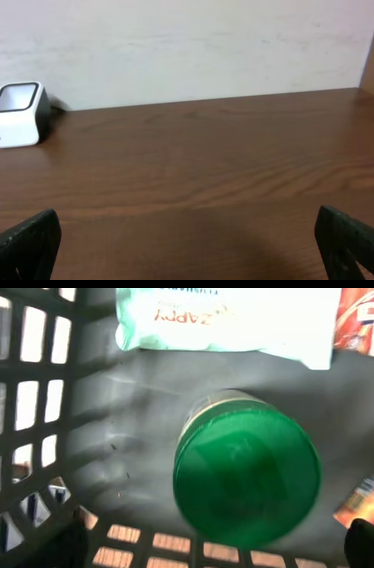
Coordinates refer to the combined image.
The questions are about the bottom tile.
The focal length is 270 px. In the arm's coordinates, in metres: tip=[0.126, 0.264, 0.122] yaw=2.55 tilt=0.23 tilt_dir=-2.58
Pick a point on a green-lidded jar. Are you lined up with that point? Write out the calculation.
Green-lidded jar: at (246, 476)
Where the gripper would land: (208, 505)
Gap right in the picture ≈ 0.015 m
Gap up in the picture ≈ 0.013 m
Picture right, in the arm's axes = (cos(yaw), sin(yaw)) = (cos(2.55), sin(2.55)) = (-0.830, 0.558)
Picture up, in the arm's axes = (-sin(yaw), cos(yaw)) = (-0.558, -0.830)
Move = gap right * picture right + gap up * picture up = 0.015 * (-0.830, 0.558) + 0.013 * (-0.558, -0.830) = (-0.020, -0.002) m
Target = tip + move = (0.126, 0.264) + (-0.020, -0.002) = (0.106, 0.262) m
Distance to move = sqrt((-0.020)^2 + (-0.002)^2) = 0.02010 m
Lined up (within 0.02 m)? 0.02010 >= 0.02, so no
